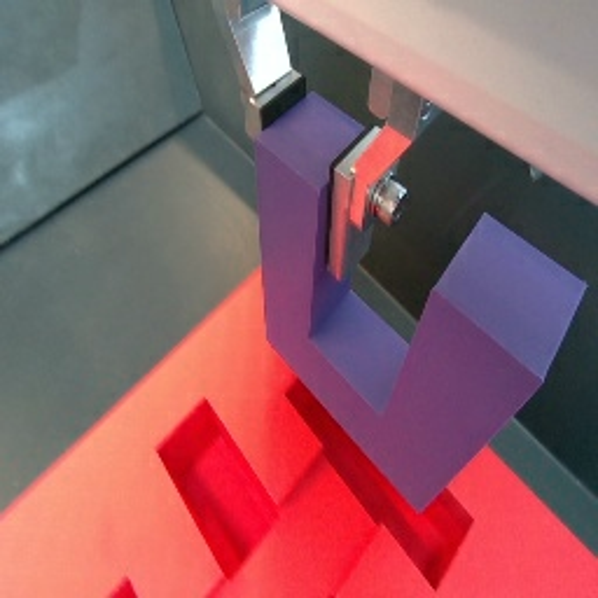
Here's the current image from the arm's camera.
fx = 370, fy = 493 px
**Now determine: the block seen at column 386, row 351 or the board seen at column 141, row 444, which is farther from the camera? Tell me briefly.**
It's the board.

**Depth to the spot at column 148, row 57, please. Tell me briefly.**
Somewhere near 0.389 m.

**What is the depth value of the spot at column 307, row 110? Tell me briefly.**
I'd estimate 0.136 m.

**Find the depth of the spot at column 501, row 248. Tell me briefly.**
Close to 0.107 m.

